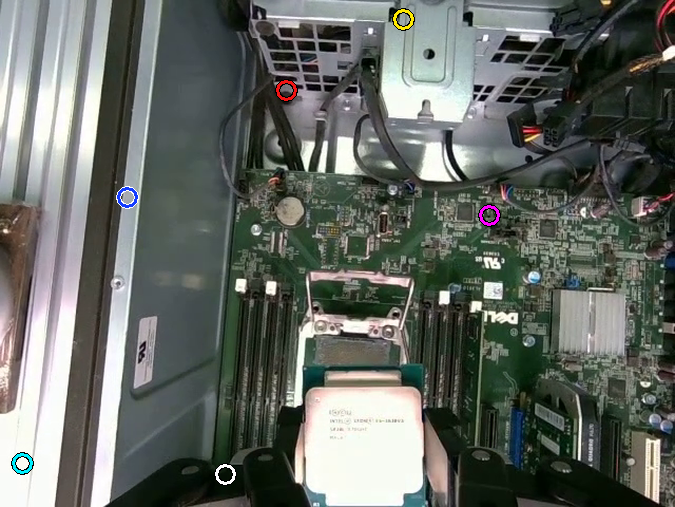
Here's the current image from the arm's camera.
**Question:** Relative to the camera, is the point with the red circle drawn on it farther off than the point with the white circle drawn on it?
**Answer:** Yes

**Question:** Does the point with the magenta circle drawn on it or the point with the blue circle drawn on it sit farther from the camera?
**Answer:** The point with the magenta circle drawn on it

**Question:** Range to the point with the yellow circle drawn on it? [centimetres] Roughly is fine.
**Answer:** 22 centimeters

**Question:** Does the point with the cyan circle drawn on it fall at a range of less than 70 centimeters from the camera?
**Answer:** Yes

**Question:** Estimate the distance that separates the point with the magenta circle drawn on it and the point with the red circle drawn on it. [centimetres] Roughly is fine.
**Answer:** 17 centimeters

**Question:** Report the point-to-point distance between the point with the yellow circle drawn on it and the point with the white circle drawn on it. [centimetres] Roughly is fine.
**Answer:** 22 centimeters

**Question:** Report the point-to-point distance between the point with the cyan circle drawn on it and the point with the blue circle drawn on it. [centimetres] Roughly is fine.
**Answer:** 30 centimeters

